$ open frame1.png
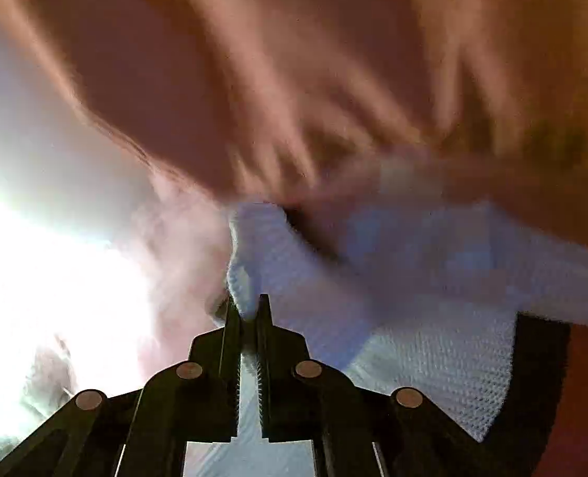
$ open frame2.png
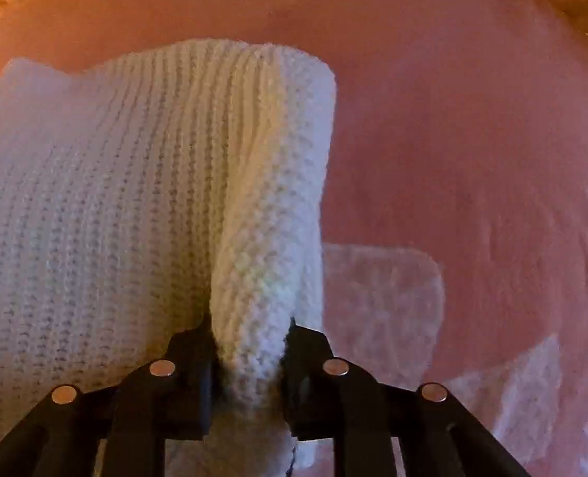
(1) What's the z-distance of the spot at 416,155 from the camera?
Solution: 16.7 centimetres
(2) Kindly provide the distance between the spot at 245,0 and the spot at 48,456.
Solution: 31.6 centimetres
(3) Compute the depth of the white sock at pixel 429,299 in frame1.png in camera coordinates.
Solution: 28.8 centimetres
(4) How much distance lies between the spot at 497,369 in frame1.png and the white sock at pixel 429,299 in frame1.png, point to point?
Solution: 10.1 centimetres
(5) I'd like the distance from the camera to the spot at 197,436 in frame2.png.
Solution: 6.2 centimetres
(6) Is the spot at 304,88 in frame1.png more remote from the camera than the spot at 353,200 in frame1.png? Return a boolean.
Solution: false
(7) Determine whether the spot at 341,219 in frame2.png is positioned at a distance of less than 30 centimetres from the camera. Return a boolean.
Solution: true
